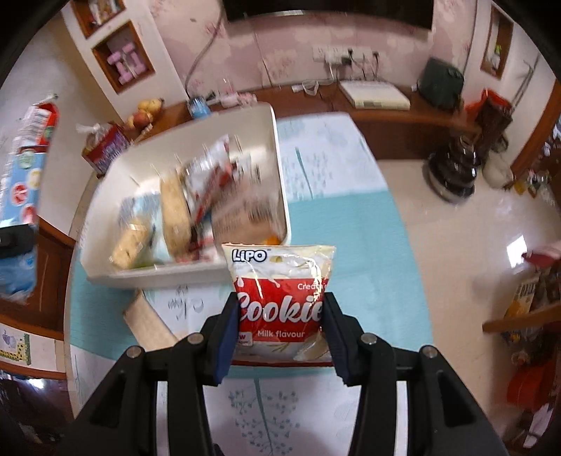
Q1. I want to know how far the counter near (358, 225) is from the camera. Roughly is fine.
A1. The image puts the counter near (358, 225) at a depth of 0.26 metres.

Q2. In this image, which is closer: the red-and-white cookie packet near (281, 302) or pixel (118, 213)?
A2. Of the red-and-white cookie packet near (281, 302) and pixel (118, 213), nearest the camera position is the red-and-white cookie packet near (281, 302).

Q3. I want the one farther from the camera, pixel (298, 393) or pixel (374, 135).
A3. Of pixel (298, 393) and pixel (374, 135), the one with the larger depth is pixel (374, 135).

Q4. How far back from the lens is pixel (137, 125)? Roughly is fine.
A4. From the viewpoint of this photo, pixel (137, 125) is 0.73 metres away.

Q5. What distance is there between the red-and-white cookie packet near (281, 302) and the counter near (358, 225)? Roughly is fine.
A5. A string stretched from the red-and-white cookie packet near (281, 302) to the counter near (358, 225) would measure 0.19 metres.

